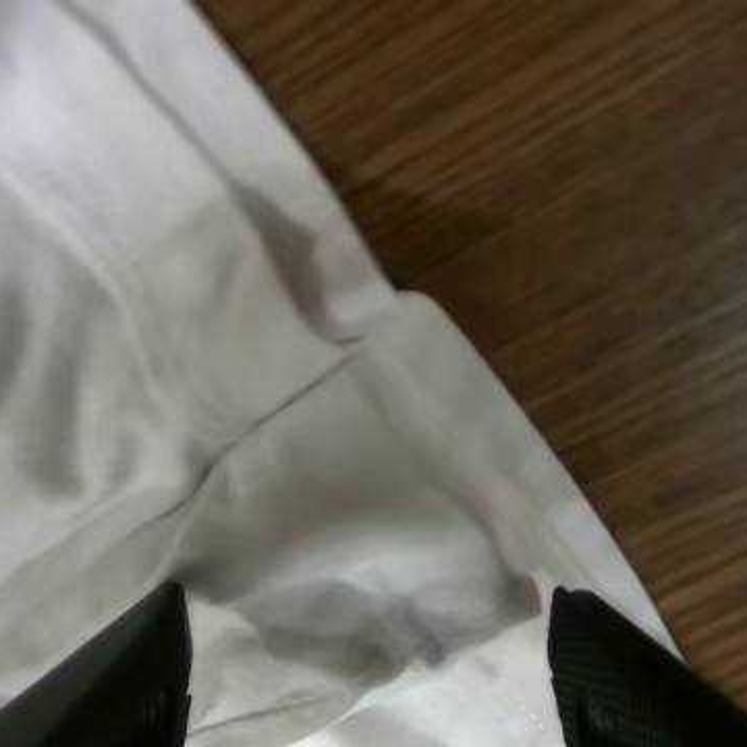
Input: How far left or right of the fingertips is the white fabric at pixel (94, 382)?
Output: 1.9 in left to line up with the white fabric.
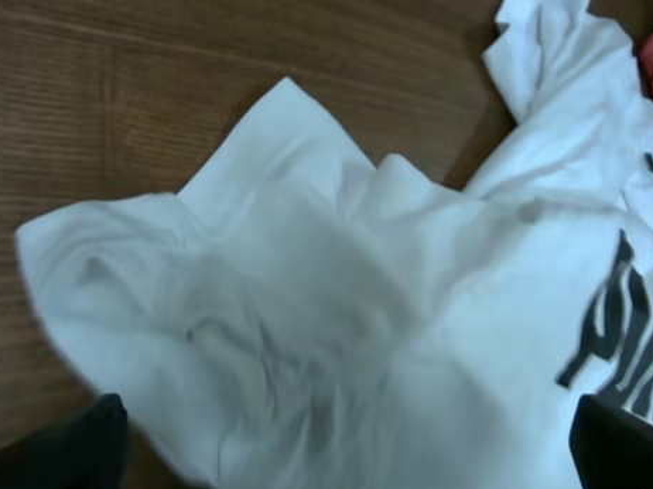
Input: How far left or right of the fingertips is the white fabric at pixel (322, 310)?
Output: 0.4 in left to line up with the white fabric at pixel (322, 310).
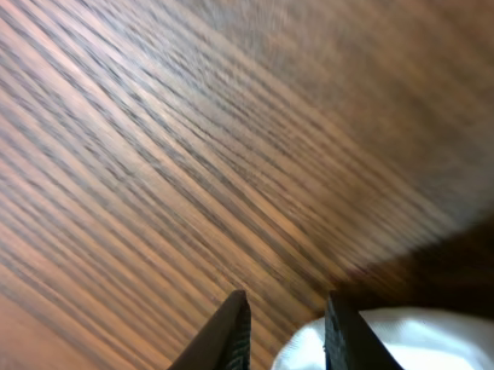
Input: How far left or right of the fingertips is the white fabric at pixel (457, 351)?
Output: 1.6 in right to line up with the white fabric.
